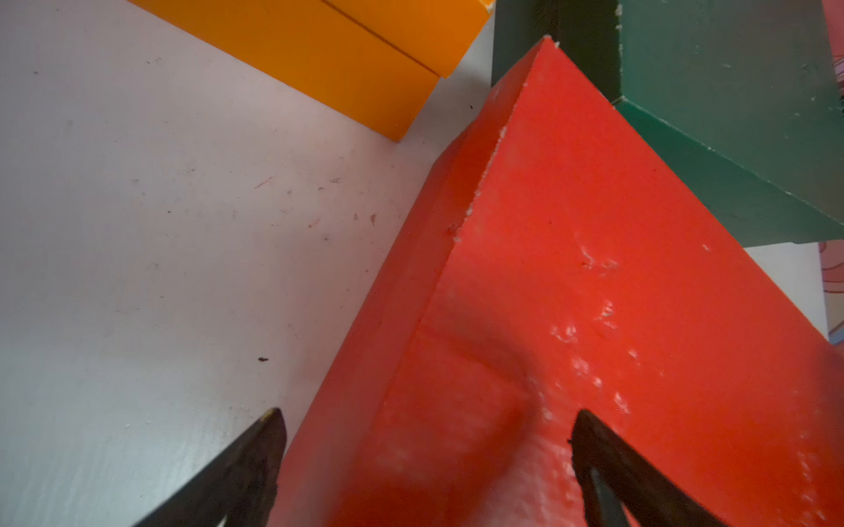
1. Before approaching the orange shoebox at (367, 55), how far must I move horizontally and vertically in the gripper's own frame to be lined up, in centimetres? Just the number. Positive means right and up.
(-2.9, 10.7)
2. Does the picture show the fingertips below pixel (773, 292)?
yes
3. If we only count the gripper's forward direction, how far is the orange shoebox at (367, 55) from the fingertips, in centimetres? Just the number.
12.1
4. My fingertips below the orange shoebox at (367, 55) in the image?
yes
